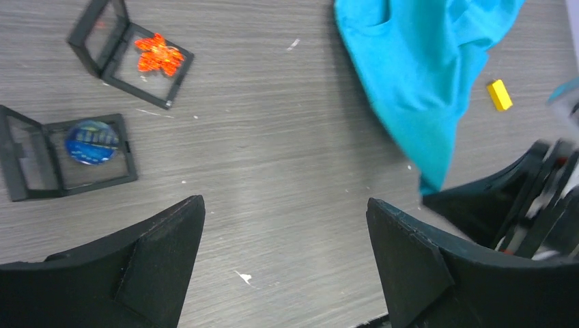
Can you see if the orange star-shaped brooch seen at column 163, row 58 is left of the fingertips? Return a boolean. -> True
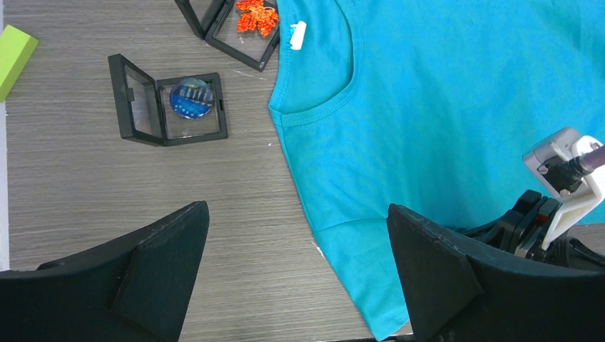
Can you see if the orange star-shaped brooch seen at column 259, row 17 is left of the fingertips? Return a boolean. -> True
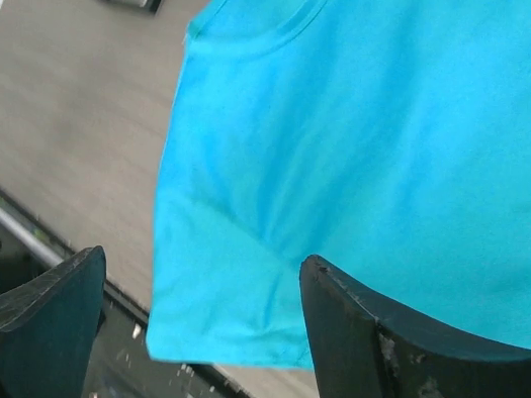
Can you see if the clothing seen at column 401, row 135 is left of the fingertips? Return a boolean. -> False
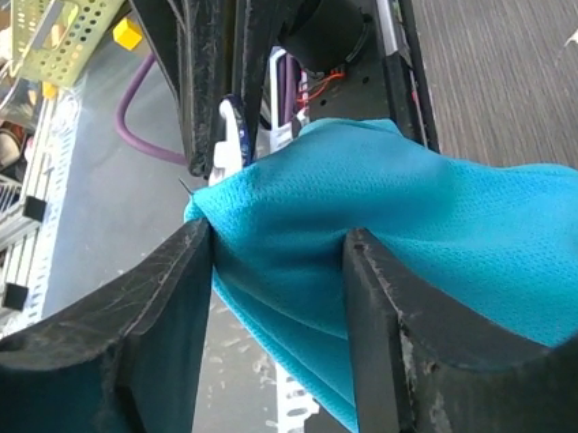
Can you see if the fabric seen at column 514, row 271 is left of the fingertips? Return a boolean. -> False
